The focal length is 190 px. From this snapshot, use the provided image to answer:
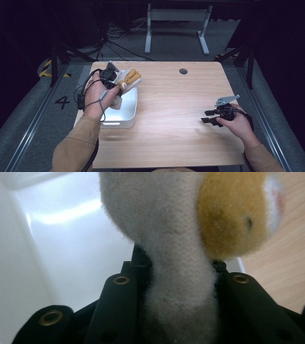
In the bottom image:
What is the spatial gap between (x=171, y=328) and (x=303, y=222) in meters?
0.322

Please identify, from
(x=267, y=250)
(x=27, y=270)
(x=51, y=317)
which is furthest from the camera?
(x=267, y=250)

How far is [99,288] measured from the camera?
0.242 metres

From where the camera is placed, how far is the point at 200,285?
0.234 feet

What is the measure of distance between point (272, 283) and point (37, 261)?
1.065ft

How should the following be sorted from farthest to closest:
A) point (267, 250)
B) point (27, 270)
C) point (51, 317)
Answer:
point (267, 250), point (27, 270), point (51, 317)

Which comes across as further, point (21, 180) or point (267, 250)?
point (267, 250)

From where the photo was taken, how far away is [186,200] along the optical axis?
6.4cm

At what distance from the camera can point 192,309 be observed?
7.0 cm

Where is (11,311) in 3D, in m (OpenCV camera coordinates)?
(-0.142, 0.054, 0.191)

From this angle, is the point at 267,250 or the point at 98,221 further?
the point at 267,250

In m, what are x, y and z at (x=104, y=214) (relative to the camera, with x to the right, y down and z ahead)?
(-0.063, -0.057, 0.246)

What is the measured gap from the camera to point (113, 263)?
245 mm

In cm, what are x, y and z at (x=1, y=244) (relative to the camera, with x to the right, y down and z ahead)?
(-16.0, -1.4, 20.2)

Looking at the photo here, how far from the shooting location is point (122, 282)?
3.18 inches

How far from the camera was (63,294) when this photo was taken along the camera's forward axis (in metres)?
0.238

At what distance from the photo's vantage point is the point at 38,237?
23.8cm

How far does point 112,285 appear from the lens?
2.96 inches

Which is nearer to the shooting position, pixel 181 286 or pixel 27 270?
pixel 181 286

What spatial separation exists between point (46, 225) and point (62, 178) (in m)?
0.064

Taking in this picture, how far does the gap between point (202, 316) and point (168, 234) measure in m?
0.033
